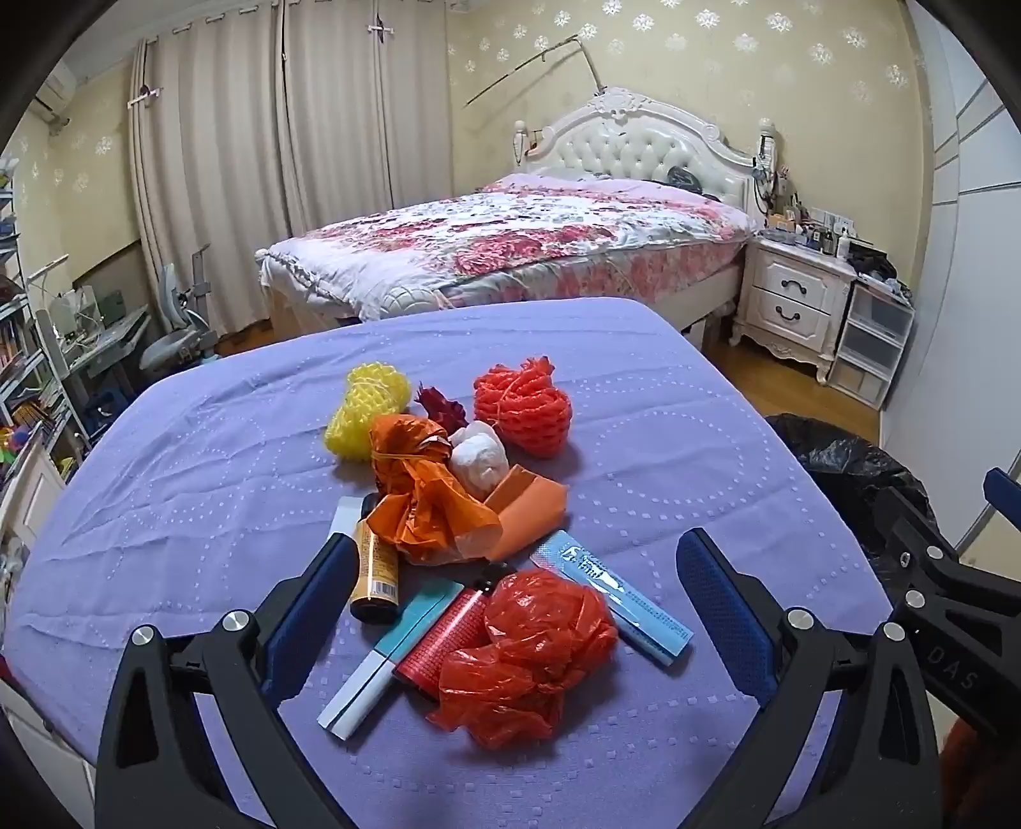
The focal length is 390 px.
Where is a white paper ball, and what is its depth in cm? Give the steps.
Pixel: (479, 460)
Edge pixels: (456, 430), (499, 482)
Size in the image = sqrt((499 - 456)^2 + (482 - 430)^2) = 67 px
Physical size: about 3.6 cm
Depth = focal length * physical size / size in the image = 390 * 3.6 / 67 = 21.0 cm
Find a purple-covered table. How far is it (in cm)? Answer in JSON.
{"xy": [192, 460], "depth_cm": 26.3}
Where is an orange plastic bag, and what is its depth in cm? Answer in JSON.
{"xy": [428, 498], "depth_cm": 17.5}
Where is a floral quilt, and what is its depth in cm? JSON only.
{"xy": [511, 243], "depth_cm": 73.4}
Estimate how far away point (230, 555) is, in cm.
18.8
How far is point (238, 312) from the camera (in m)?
2.14
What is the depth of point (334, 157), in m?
2.04
